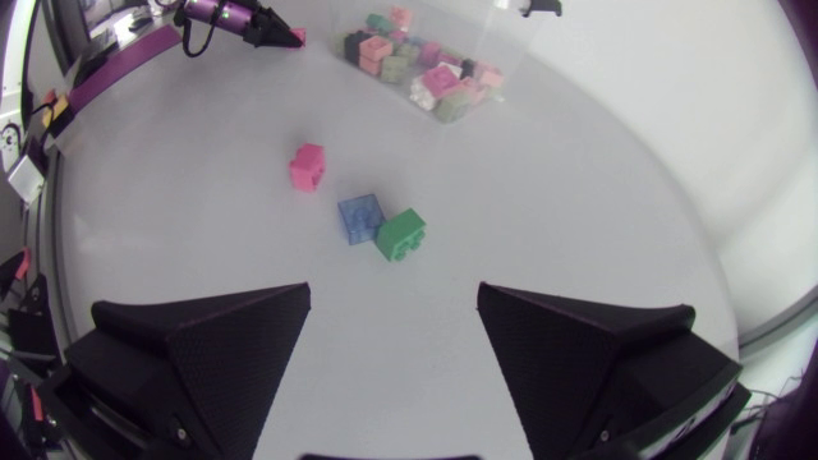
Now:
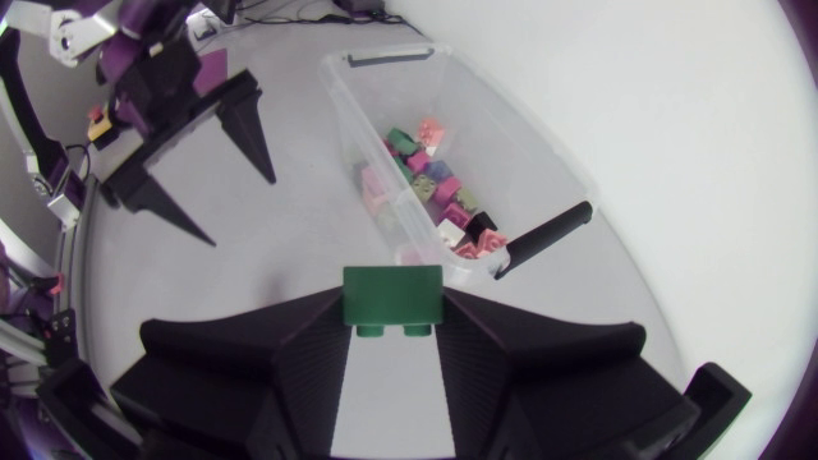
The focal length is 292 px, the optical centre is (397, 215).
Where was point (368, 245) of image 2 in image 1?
[380, 95]
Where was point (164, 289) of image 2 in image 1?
[160, 198]
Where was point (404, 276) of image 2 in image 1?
moved
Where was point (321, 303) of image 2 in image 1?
on the gripper
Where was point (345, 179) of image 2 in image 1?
[335, 61]
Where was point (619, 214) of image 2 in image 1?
[572, 68]
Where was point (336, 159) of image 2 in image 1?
[320, 52]
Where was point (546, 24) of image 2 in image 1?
out of view
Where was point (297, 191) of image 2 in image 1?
[292, 76]
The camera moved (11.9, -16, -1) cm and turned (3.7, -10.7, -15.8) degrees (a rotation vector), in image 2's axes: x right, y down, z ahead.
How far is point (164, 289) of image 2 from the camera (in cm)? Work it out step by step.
Same point in image 1: (160, 198)
Lens distortion: too large to triangulate
Depth by eye ≈ 28.3 cm
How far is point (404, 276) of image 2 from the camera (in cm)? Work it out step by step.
Same point in image 1: it moved, so can't triangulate
Depth by eye ≈ 9.9 cm
